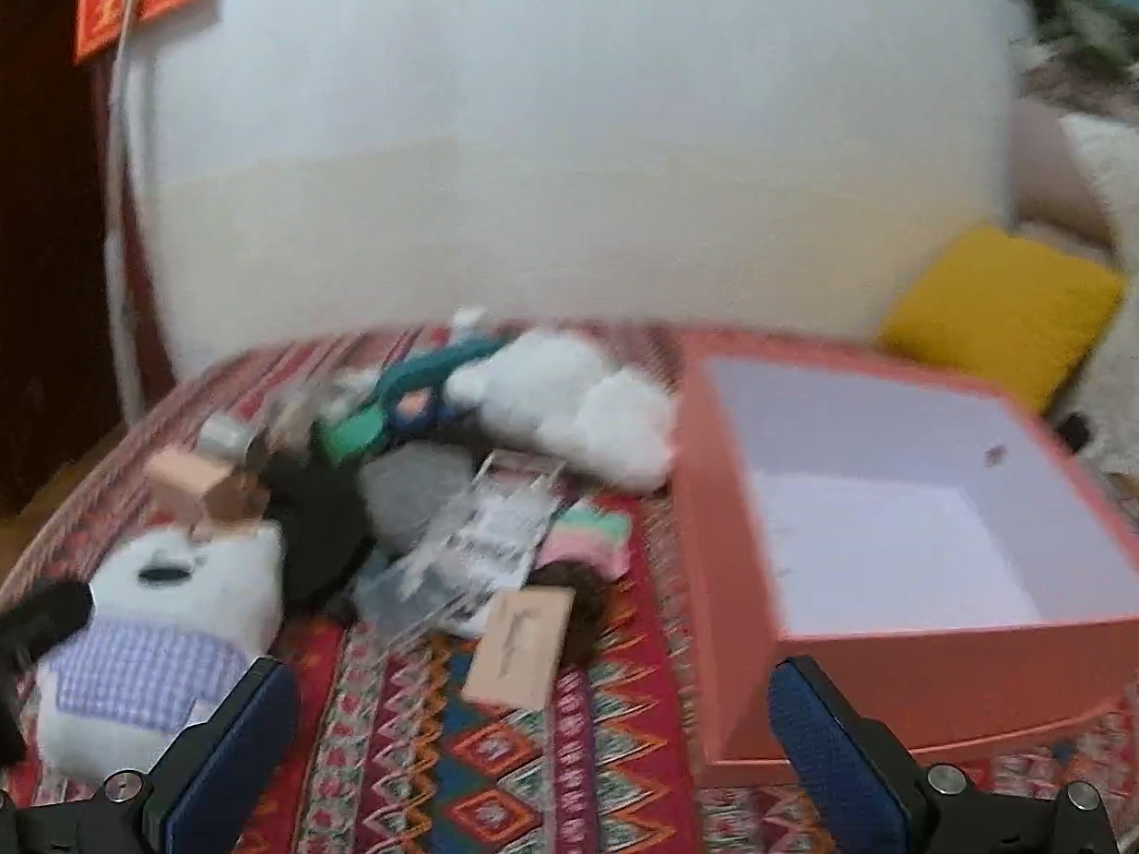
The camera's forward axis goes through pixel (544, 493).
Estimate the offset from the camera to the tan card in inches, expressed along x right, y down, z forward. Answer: (-0.5, 4.1, 13.0)
